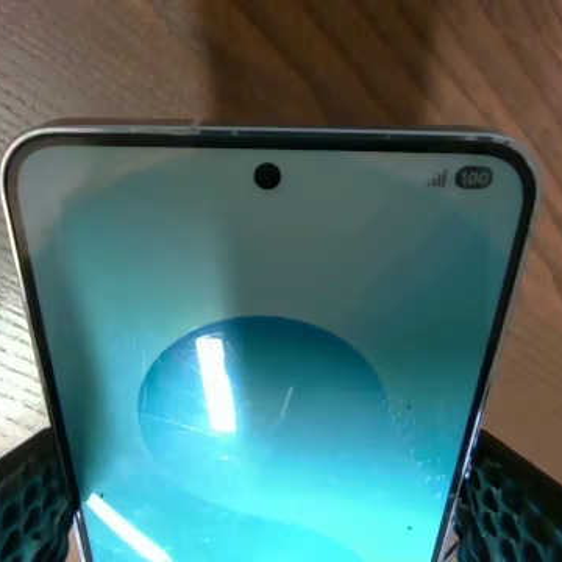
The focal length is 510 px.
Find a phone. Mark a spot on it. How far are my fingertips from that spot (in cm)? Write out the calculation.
Where the fingertips would meet: pixel (251, 461), depth ≈ 9.5 cm
Phone: pixel (269, 270), depth ≈ 7.1 cm
Ahead = object depth − fingertip depth = 7.1 − 9.5 = -2.4 cm
Right of the fingertips ≈ 0.3 cm
Down from the fingertips ≈ -3.5 cm
Straight-line distance = √(ahead² + right² + down²) = √((-2.4)² + 0.3² + (-3.5)²) = 4.3 cm
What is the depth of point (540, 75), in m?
0.193
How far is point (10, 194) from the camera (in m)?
0.069
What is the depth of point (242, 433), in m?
0.084
